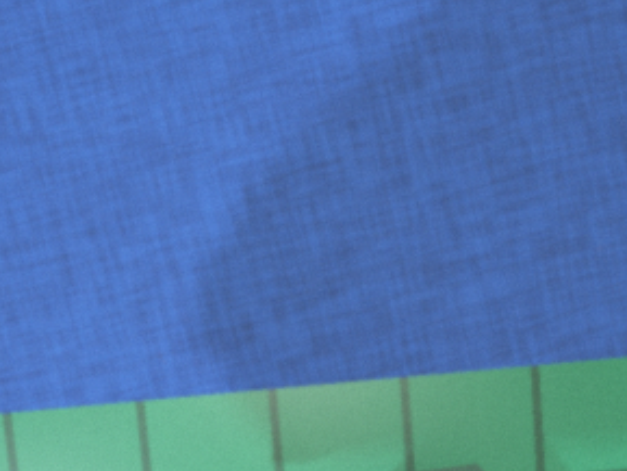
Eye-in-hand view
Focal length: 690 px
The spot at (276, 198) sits 16.6 cm from the camera.
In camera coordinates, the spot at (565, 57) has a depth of 17.2 cm.
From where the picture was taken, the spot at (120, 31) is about 16.5 cm away.
